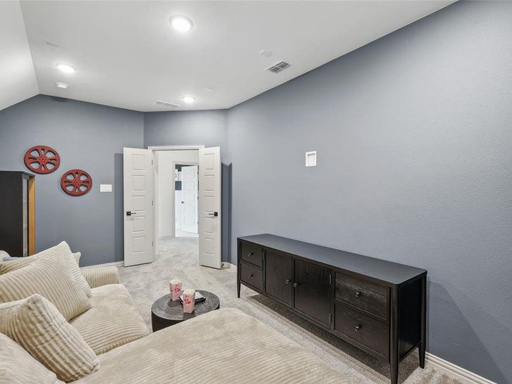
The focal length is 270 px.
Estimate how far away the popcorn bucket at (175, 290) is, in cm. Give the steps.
Endpoints: (175, 279), (175, 300)
Actual size ≈ 18.5 cm
Apparent size = 300 - 279 = 21 px
Distance = focal length * actual size / apparent size = 270 * 18.5 / 21 = 237.9 cm
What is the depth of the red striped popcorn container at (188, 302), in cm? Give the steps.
Endpoints: (188, 289), (187, 313)
Actual size ≈ 19.0 cm
Apparent size = sqrt((188 - 187)^2 + (313 - 289)^2) = 24 px
Distance = focal length * actual size / apparent size = 270 * 19.0 / 24 = 213.8 cm
